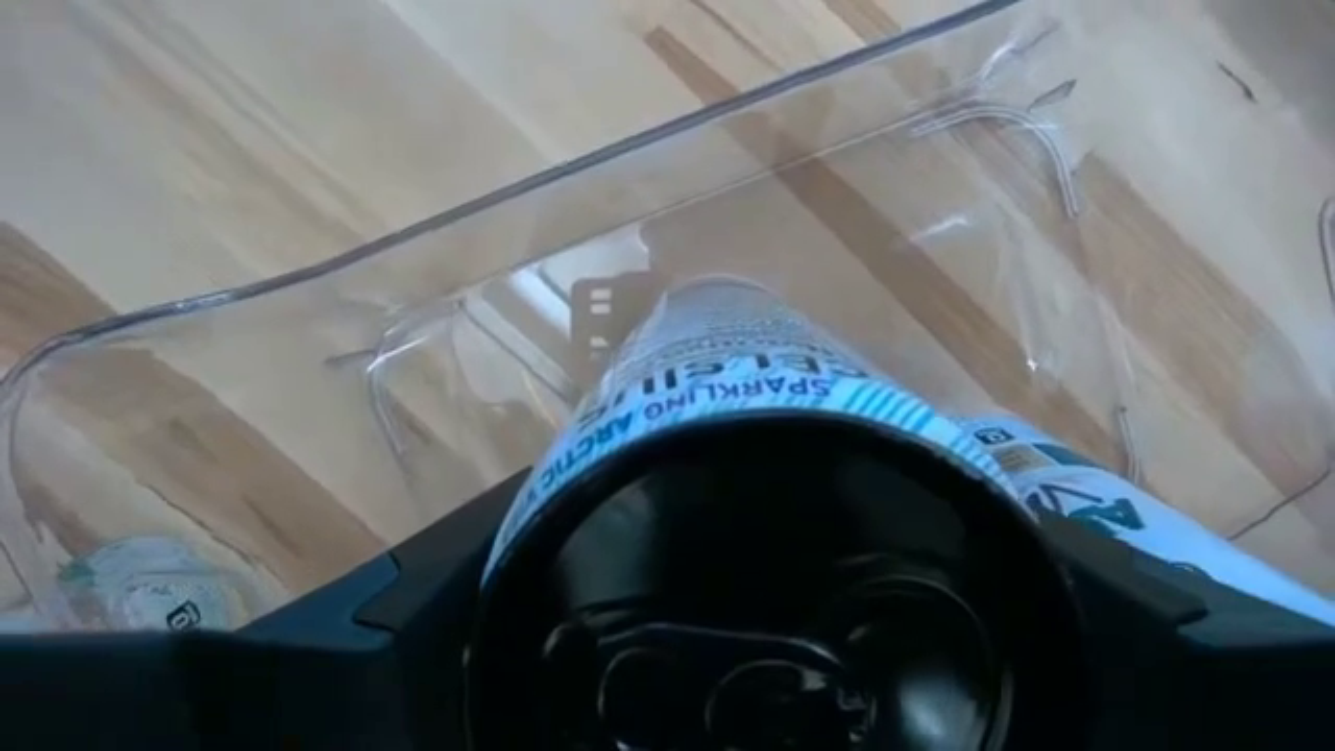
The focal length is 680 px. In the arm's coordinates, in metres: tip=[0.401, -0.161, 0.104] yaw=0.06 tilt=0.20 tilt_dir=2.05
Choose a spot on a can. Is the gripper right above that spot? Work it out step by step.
Can: pixel (777, 583)
Where the gripper would land: (744, 489)
Gap right in the image ≈ 0.002 m
Gap up in the image ≈ 0.007 m (measured parallel to the ground, though from here the point appears below the landing spot)
Image right, in the arm's axes = (cos(yaw), sin(yaw)) = (cos(0.06), sin(0.06)) = (0.998, 0.060)
Image up, in the arm's axes = (-sin(yaw), cos(yaw)) = (-0.060, 0.998)
Move = gap right · image right + gap up · image up = 0.002 · (0.998, 0.060) + 0.007 · (-0.060, 0.998) = (0.002, 0.007) m
New position = tip + move = (0.401, -0.161) + (0.002, 0.007) = (0.403, -0.154) m
Length of the move = √(0.002² + 0.007²) = 0.007 m
Lined up (within 0.02 m)? 0.007 < 0.02, so yes
